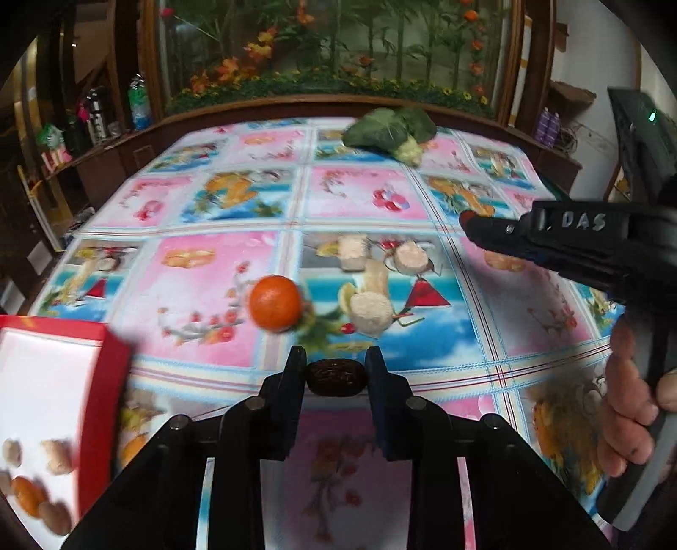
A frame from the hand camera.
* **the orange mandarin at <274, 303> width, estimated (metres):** 0.033
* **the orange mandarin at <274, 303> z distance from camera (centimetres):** 14.2
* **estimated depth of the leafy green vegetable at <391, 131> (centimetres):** 32.4
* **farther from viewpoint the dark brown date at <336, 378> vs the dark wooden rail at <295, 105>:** dark wooden rail
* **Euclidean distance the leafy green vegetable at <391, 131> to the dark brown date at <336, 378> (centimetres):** 35.0
